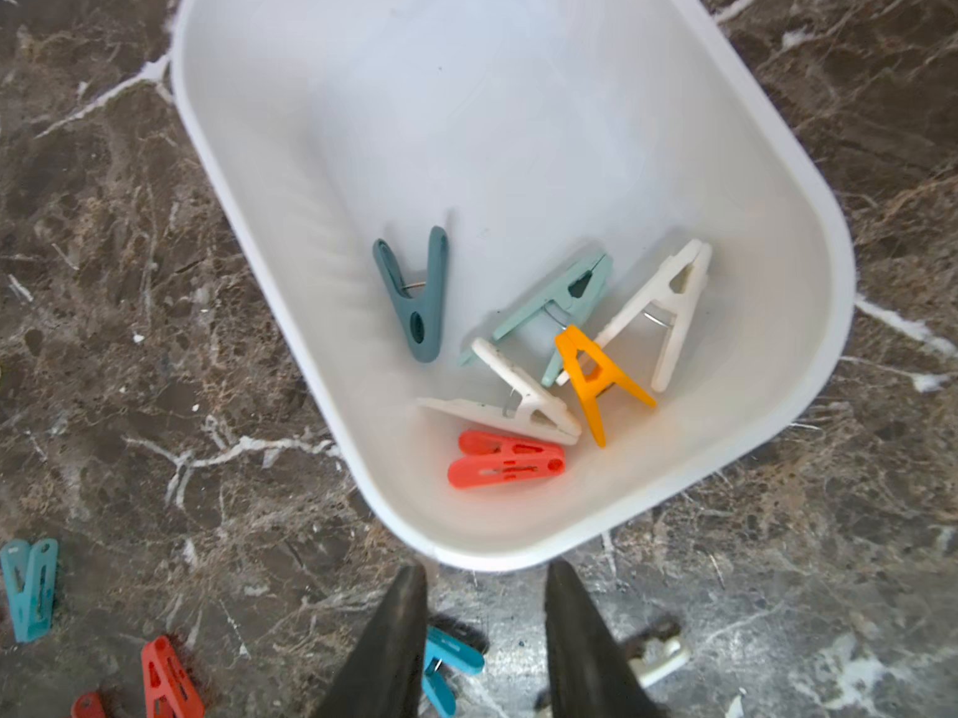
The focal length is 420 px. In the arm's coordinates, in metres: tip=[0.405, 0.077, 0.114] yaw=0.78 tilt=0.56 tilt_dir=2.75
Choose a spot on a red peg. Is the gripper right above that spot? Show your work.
Red peg: at (172, 700)
Where the gripper would land: (520, 516)
Gap right in the picture ≈ -0.199 m
Gap up in the picture ≈ -0.121 m
Picture right, in the arm's axes = (cos(yaw), sin(yaw)) = (cos(0.78), sin(0.78)) = (0.711, 0.703)
Picture up, in the arm's axes = (-sin(yaw), cos(yaw)) = (-0.703, 0.711)
Move = gap right * picture right + gap up * picture up = -0.199 * (0.711, 0.703) + (-0.121) * (-0.703, 0.711) = (-0.056, -0.226) m
Goal = tip + move = (0.405, 0.077) + (-0.056, -0.226) = (0.349, -0.149) m
Distance to move = sqrt((-0.056)^2 + (-0.226)^2) = 0.233 m
Lined up (within 0.02 m)? 0.233 >= 0.02, so no
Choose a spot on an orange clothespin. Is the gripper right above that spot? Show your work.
Orange clothespin: at (500, 458)
Where the gripper would land: (520, 516)
Gap right in the picture ≈ -0.011 m
Gap up in the picture ≈ 0.013 m
Picture right, in the arm's axes = (cos(yaw), sin(yaw)) = (cos(0.78), sin(0.78)) = (0.711, 0.703)
Picture up, in the arm's axes = (-sin(yaw), cos(yaw)) = (-0.703, 0.711)
Move = gap right * picture right + gap up * picture up = -0.011 * (0.711, 0.703) + 0.013 * (-0.703, 0.711) = (-0.017, 0.002) m
Goal = tip + move = (0.405, 0.077) + (-0.017, 0.002) = (0.388, 0.079) m
Distance to move = sqrt((-0.017)^2 + 0.002^2) = 0.017 m
Lined up (within 0.02 m)? 0.017 < 0.02, so yes
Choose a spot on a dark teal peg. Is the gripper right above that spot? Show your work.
Dark teal peg: at (421, 311)
Where the gripper would land: (520, 516)
Gap right in the picture ≈ -0.051 m
Gap up in the picture ≈ 0.071 m
Picture right, in the arm's axes = (cos(yaw), sin(yaw)) = (cos(0.78), sin(0.78)) = (0.711, 0.703)
Picture up, in the arm's axes = (-sin(yaw), cos(yaw)) = (-0.703, 0.711)
Move = gap right * picture right + gap up * picture up = -0.051 * (0.711, 0.703) + 0.071 * (-0.703, 0.711) = (-0.086, 0.015) m
Goal = tip + move = (0.405, 0.077) + (-0.086, 0.015) = (0.319, 0.092) m
Distance to move = sqrt((-0.086)^2 + 0.015^2) = 0.087 m
Lined up (within 0.02 m)? 0.087 >= 0.02, so no
